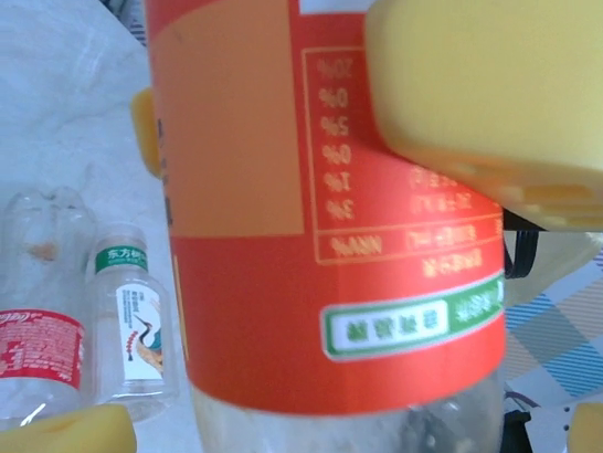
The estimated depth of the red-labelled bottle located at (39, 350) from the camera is 25.6 cm.
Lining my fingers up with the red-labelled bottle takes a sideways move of 18.4 cm to the left.
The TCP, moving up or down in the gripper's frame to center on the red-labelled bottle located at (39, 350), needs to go 8.7 cm down.
